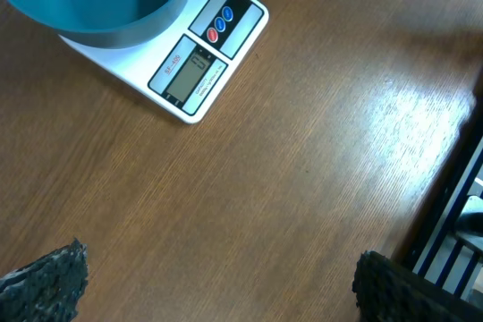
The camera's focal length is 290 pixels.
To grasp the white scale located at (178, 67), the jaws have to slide left.
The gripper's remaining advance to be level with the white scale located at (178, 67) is 24 cm.
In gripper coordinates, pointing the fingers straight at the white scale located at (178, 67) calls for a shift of 5 cm left and 3 cm up.
